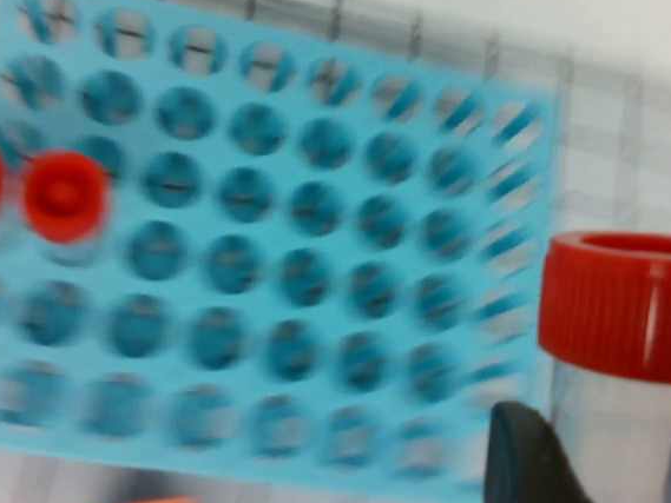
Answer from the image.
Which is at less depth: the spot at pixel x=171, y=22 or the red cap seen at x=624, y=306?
The red cap seen at x=624, y=306
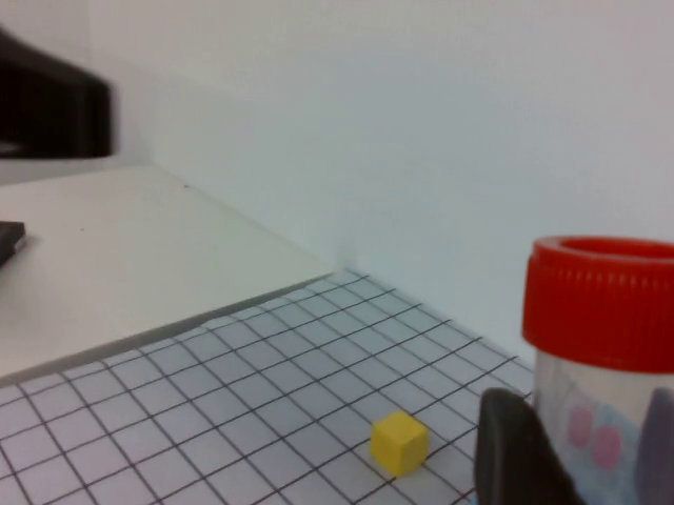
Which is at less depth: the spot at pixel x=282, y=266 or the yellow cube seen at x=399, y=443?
The yellow cube seen at x=399, y=443
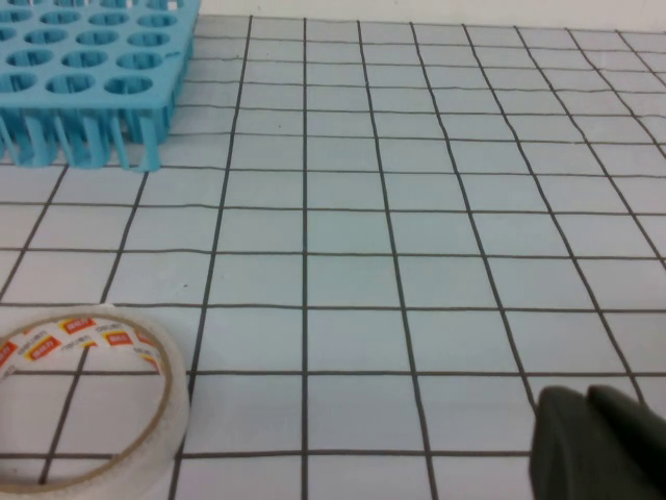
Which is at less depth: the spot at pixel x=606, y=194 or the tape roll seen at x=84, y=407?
The tape roll seen at x=84, y=407
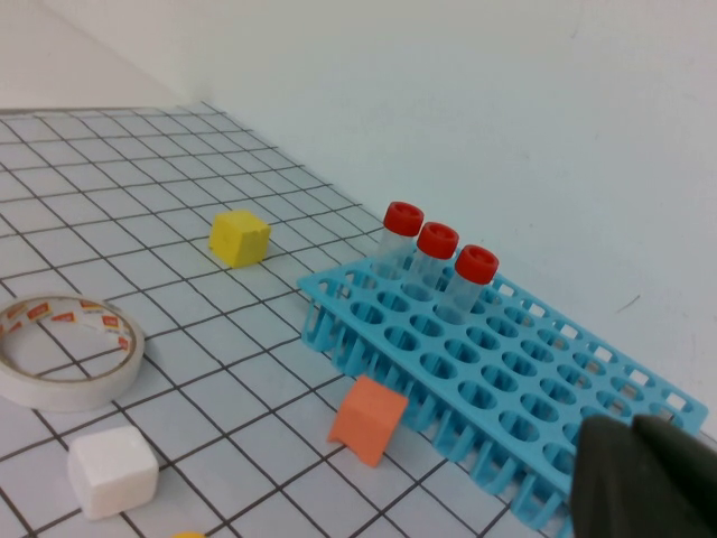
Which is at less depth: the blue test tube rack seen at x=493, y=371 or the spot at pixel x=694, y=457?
The spot at pixel x=694, y=457
